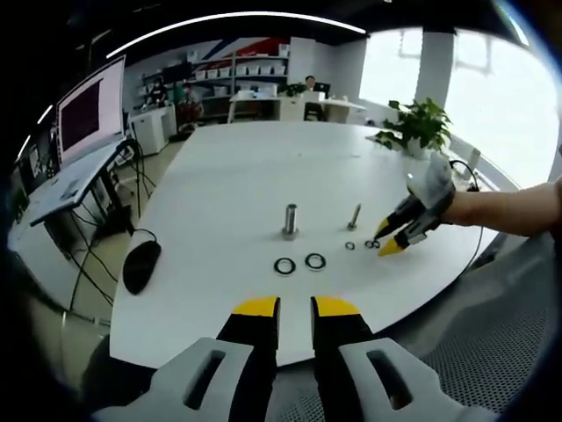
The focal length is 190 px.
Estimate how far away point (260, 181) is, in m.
0.496
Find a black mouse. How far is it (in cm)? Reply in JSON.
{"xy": [141, 259], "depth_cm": 23.9}
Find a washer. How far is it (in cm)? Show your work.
Position in the image: (282, 259)
Edge pixels: (273, 266), (295, 266)
Size in the image = 295 - 273 = 22 px
True size ≈ 3.6 cm
Distance = focal length × true size / size in the image = 190 × 3.6 / 22 = 31.1 cm
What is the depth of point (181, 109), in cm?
316.7
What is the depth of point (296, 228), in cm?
35.8
